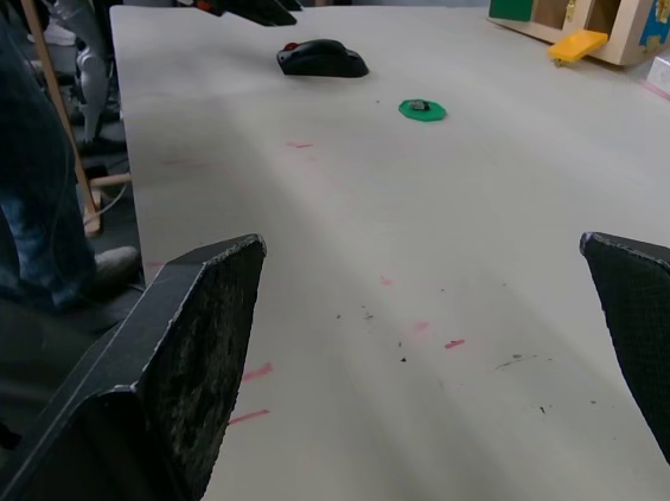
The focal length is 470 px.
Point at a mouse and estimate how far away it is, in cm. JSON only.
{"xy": [320, 57], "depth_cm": 52.0}
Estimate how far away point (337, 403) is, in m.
0.201
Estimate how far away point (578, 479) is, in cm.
18.1
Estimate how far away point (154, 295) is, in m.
0.067
